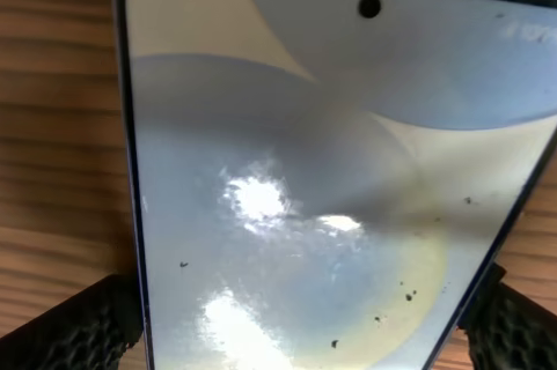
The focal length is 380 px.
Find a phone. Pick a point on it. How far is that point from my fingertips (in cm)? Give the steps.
Where the fingertips would meet: at (282, 295), depth ≈ 9.5 cm
Phone: at (356, 91), depth ≈ 6.6 cm
Forward = object depth - fingertip depth = 6.6 - 9.5 = -2.9 cm
Right of the fingertips ≈ 1.3 cm
Down from the fingertips ≈ -4.6 cm
Distance = sqrt(forward^2 + right^2 + down^2) = sqrt((-2.9)^2 + 1.3^2 + (-4.6)^2) = 5.6 cm
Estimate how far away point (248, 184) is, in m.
0.076
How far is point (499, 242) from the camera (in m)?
0.081
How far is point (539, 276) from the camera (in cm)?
9.3
